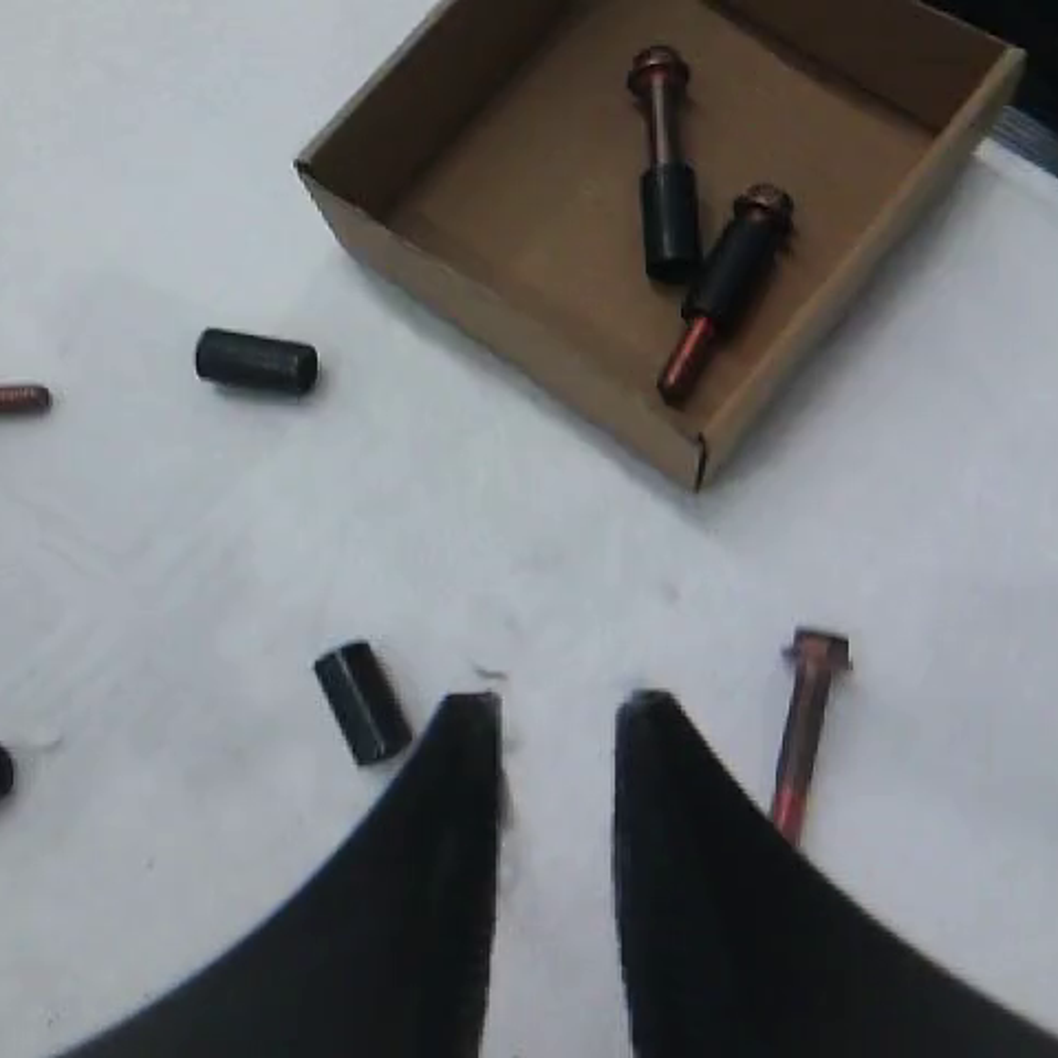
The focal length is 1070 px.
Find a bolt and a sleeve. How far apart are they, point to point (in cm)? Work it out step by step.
Bolt: pixel (807, 728), depth ~ 29.0 cm
Sleeve: pixel (362, 699), depth ~ 29.3 cm
Gap across the image ~ 12.0 cm
Depth gap = 29.3 - 29.0 = 0.3 cm
Straight-line distance = sqrt(gap across the image**2 + depth gap**2) = sqrt(12.0**2 + 0.3**2) = 12.0 cm
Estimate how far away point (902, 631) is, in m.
0.302
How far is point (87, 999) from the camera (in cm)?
29.0
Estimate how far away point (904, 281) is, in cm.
32.8
